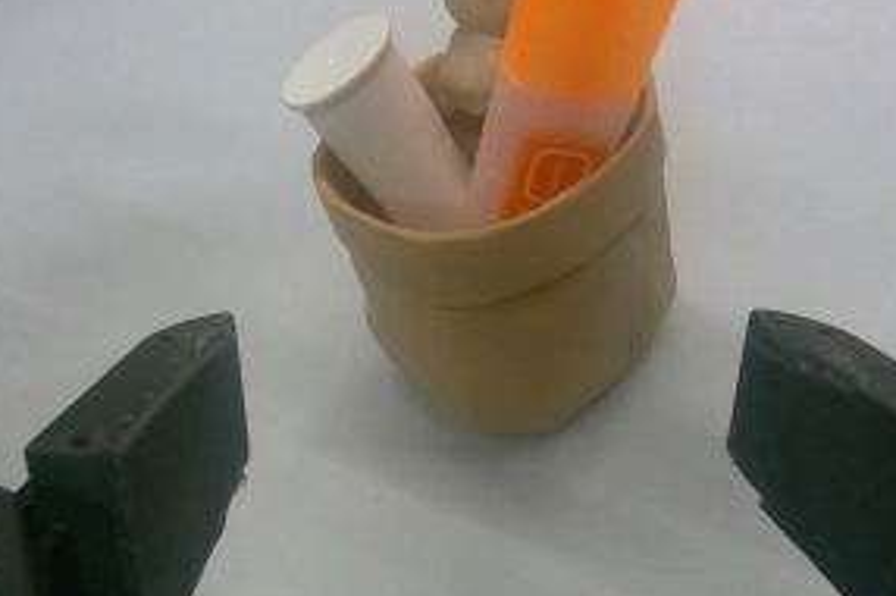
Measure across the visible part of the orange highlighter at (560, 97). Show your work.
True size ~ 2.5 cm
Edge pixels: (497, 81), (627, 115)
Size in the image = sqrt((627 - 497)**2 + (115 - 81)**2) = 134 px
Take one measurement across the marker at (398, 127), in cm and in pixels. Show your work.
True size ~ 2.2 cm
Edge pixels: (343, 159), (433, 108)
Size in the image = sqrt((433 - 343)**2 + (159 - 108)**2) = 103 px
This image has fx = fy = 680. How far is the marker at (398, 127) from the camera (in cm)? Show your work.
Depth = focal length * true size / size in the image = 680 * 2.2 / 103 = 14.5 cm
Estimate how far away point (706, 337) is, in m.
0.197
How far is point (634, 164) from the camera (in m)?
0.136
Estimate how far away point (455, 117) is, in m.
0.174
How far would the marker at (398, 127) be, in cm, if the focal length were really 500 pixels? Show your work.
Depth = focal length * true size / size in the image = 500 * 2.2 / 103 = 10.7 cm
